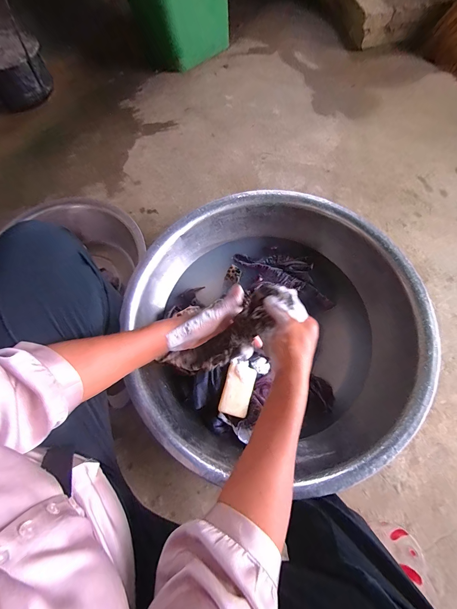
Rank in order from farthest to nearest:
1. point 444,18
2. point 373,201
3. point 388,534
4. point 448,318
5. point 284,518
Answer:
point 444,18, point 373,201, point 448,318, point 388,534, point 284,518

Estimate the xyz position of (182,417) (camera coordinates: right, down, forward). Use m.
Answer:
(-0.102, 0.246, 0.608)

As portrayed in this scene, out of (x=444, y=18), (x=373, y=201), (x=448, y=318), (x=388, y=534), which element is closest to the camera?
(x=388, y=534)

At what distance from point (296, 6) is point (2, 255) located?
5.862 ft

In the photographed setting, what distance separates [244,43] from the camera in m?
1.199

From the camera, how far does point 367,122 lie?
1047 mm

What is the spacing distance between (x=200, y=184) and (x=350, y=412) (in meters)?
0.817

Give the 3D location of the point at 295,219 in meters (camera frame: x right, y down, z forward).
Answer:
(0.174, -0.221, 0.723)

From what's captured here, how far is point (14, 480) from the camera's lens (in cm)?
23.1

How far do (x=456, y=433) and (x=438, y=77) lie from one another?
1349mm

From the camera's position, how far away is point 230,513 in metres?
0.299

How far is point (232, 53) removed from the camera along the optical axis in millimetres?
1191

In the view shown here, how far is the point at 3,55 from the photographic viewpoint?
3.419ft

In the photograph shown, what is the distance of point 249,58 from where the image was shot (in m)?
1.175

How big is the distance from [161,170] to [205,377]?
0.736 metres

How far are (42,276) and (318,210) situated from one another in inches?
23.84

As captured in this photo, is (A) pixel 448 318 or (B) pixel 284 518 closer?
(B) pixel 284 518

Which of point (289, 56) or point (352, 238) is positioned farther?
point (289, 56)

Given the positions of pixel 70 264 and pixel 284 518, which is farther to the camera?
pixel 70 264

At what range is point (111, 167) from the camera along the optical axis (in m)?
0.971

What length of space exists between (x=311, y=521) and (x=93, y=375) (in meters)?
0.386

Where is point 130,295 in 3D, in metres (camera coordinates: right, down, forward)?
(-0.217, -0.019, 0.614)

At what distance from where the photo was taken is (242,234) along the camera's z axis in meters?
0.769
